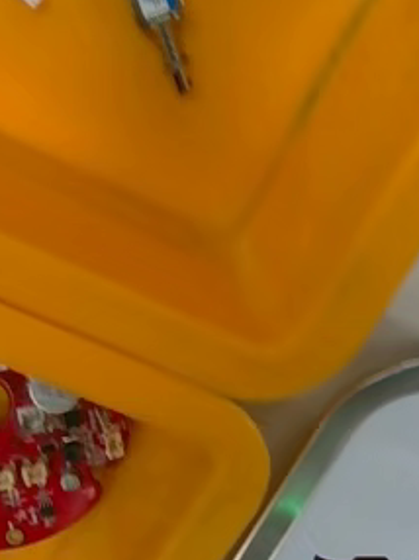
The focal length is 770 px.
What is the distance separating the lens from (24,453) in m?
0.260

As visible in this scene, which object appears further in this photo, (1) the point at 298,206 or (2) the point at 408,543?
(2) the point at 408,543

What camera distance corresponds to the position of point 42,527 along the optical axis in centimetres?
26.9

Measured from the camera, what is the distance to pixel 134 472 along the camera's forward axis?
0.263 m

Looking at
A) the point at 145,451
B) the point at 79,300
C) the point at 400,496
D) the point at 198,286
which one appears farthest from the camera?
the point at 400,496

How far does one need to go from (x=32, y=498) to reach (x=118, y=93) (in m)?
0.140

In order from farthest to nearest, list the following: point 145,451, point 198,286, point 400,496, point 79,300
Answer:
1. point 400,496
2. point 145,451
3. point 198,286
4. point 79,300

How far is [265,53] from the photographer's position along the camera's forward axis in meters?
0.230

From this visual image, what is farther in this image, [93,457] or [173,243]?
[93,457]

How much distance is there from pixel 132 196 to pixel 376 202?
0.085m

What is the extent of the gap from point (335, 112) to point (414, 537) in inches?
6.96

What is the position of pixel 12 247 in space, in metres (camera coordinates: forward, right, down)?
(0.175, -0.045, -0.007)

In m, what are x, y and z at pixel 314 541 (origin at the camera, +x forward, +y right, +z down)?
(0.306, 0.039, 0.100)

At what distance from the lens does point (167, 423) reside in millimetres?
200

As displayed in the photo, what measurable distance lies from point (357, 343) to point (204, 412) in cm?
4.2

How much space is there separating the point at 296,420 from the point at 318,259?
10.2 centimetres

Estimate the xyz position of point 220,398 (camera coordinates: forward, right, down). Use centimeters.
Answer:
(19.9, 0.2, 3.0)

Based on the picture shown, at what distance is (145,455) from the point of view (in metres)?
0.260

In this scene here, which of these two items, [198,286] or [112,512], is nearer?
[198,286]

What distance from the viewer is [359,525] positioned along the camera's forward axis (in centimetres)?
30.6

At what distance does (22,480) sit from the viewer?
0.261 m

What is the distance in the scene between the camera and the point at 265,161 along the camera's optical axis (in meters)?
0.244

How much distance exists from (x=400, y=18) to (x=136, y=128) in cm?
8.2
